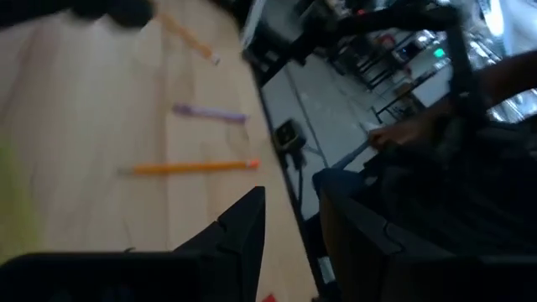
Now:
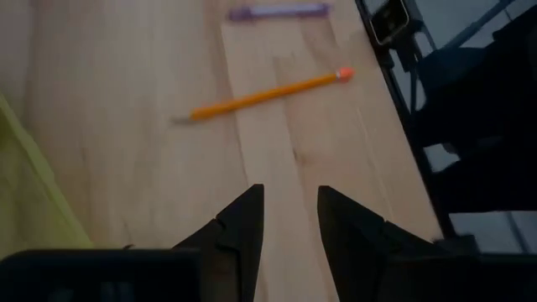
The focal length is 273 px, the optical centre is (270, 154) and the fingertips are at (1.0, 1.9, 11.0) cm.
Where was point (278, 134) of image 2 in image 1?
[197, 197]
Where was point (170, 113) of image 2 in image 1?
[117, 166]
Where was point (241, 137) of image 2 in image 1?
[168, 195]
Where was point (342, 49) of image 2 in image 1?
[253, 148]
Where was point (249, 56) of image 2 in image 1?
[184, 138]
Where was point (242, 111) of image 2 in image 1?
[173, 176]
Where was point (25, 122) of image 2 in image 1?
out of view
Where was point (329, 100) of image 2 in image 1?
[239, 180]
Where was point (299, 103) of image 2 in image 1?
[217, 178]
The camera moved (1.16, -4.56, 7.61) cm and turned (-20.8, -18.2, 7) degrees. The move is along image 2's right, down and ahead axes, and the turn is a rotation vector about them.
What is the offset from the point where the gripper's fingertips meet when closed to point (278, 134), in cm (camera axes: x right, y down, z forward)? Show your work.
Match in image 1: (197, 197)
Lens distortion: small
Without the rotation = (197, 197) rotated by (20.8, 18.2, -7) degrees = (285, 99)
Parallax in y = 99 - 134 = -35 px
Pixels from centre = 99 - 154 = -55 px
Depth = (focal length * move down - pixels from centre * move ahead) / parallax = (273 * (-4.56) - (-55) * 7.61) / (-35) = (-1244.88 - (-418.55)) / (-35) = -826.33 / (-35) = 23.6 cm
Right of the camera = (x - centre x) * depth / focal length = (278 - 270) * 23.6 / 273 = 0.7 cm
Down from the camera = (y - centre y) * depth / focal length = (134 - 154) * 23.6 / 273 = -1.7 cm
Offset = (right, down, depth) - fingertips = (0.7, -1.7, 23.6) - (1.0, 1.9, 11.0) = (-0.3, -3.6, 12.6) cm
Between the fingers? no
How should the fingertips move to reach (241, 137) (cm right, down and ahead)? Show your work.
Match in image 1: (168, 195)
Lens distortion: small
Without the rotation = (168, 195) rotated by (20.8, 18.2, -7) degrees = (259, 101)
Parallax in y = 101 - 137 = -36 px
Pixels from centre = 101 - 154 = -53 px
Depth = (focal length * move down - pixels from centre * move ahead) / parallax = (273 * (-4.56) - (-53) * 7.61) / (-36) = (-1244.88 - (-403.33)) / (-36) = -841.55 / (-36) = 23.4 cm
Right of the camera = (x - centre x) * depth / focal length = (241 - 270) * 23.4 / 273 = -2.5 cm
Down from the camera = (y - centre y) * depth / focal length = (137 - 154) * 23.4 / 273 = -1.5 cm
Offset = (right, down, depth) - fingertips = (-2.5, -1.5, 23.4) - (1.0, 1.9, 11.0) = (-3.5, -3.4, 12.4) cm
Between the fingers? no
